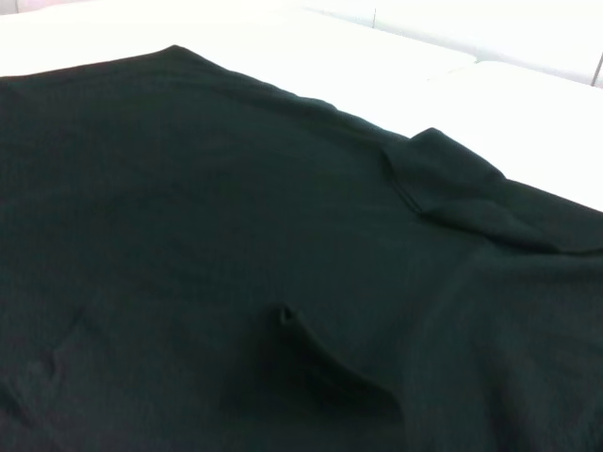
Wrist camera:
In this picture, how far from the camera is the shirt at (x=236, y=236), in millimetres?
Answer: 395 millimetres, roughly.
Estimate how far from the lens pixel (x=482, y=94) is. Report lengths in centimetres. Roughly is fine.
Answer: Somewhere near 74 centimetres.
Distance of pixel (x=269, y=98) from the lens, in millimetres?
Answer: Around 605 millimetres.
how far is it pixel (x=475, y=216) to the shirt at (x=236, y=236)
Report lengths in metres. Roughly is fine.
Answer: Close to 0.18 metres.
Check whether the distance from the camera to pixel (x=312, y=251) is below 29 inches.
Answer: Yes
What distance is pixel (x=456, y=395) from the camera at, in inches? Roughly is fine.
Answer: 12 inches from the camera.
